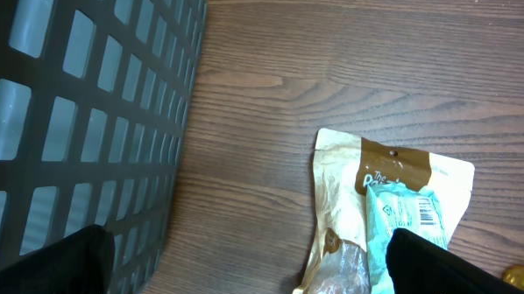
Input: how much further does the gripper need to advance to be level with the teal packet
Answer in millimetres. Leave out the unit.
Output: 125
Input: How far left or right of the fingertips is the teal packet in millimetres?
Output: 138 right
